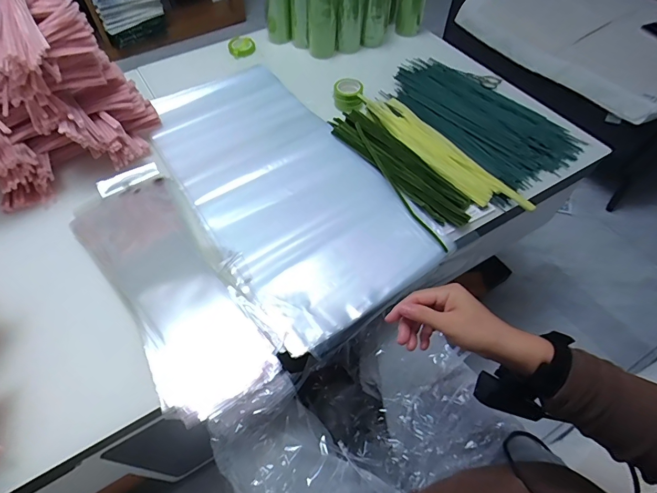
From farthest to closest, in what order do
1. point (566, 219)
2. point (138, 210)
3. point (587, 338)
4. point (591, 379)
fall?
point (566, 219) → point (587, 338) → point (138, 210) → point (591, 379)

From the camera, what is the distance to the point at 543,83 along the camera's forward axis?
132.5 centimetres

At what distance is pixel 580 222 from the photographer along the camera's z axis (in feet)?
4.566

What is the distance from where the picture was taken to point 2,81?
1.873 ft

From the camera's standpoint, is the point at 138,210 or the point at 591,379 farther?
the point at 138,210

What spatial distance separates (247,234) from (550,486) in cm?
53.0

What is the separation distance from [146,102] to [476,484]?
2.681 feet

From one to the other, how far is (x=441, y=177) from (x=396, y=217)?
0.125m

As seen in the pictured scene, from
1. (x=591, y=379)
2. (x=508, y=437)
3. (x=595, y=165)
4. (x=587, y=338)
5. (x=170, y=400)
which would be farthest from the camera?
(x=587, y=338)

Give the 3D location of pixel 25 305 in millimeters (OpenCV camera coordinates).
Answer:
(-529, 103, 656)

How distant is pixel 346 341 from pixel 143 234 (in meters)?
0.369

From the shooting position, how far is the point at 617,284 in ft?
4.167

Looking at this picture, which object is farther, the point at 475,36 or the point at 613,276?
the point at 475,36

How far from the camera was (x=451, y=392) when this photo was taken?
581mm

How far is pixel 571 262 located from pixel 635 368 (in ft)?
1.125

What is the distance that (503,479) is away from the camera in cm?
47.8

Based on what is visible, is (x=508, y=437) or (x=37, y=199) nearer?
(x=508, y=437)

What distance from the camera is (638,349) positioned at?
3.820ft

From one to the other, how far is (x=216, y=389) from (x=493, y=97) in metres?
0.812

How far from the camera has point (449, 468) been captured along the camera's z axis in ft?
1.782

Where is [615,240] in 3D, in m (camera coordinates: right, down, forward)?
(0.975, -0.019, 1.376)

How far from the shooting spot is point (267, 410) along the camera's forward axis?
0.498 m

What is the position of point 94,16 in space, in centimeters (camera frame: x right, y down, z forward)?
(-112.9, -110.4, 182.3)
